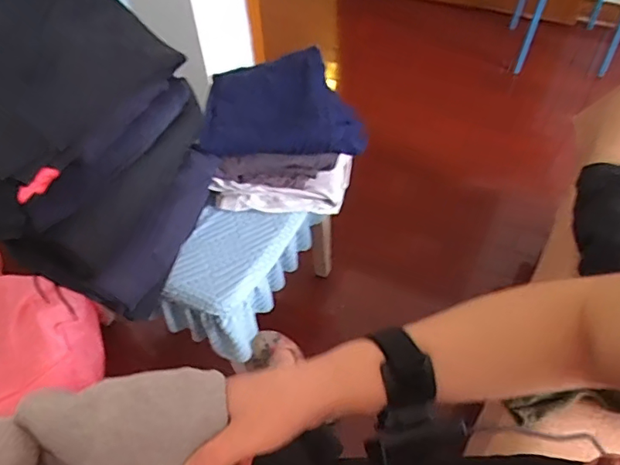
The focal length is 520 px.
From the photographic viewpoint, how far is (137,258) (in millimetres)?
748

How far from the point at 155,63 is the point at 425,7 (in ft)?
3.880

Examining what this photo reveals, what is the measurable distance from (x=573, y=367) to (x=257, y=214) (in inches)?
25.05

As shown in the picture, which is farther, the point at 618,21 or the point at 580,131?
the point at 618,21

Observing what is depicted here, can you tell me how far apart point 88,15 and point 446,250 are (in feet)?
6.025

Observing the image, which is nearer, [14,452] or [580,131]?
[14,452]

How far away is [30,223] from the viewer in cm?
61.8

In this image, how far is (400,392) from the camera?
0.360 metres

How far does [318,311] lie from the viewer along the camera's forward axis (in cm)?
153.3

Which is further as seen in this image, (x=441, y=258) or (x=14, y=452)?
(x=441, y=258)

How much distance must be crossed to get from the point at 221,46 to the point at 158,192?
1046 millimetres

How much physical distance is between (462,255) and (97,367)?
1611 mm

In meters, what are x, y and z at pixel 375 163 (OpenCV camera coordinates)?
(0.234, -0.243, 1.920)

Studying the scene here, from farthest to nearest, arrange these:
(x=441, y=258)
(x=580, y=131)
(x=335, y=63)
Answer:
(x=441, y=258) > (x=335, y=63) > (x=580, y=131)

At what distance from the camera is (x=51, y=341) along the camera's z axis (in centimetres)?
104.0

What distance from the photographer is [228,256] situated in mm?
876

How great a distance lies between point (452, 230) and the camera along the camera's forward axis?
2156mm

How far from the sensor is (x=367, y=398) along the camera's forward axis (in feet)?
1.167

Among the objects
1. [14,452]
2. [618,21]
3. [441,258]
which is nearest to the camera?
[14,452]

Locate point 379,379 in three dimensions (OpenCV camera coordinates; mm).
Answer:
(48, 102, 354)

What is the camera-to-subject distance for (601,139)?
3.450 feet

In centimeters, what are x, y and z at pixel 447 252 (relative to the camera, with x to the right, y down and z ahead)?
(59.1, 9.2, 226.0)

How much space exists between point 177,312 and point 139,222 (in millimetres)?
260
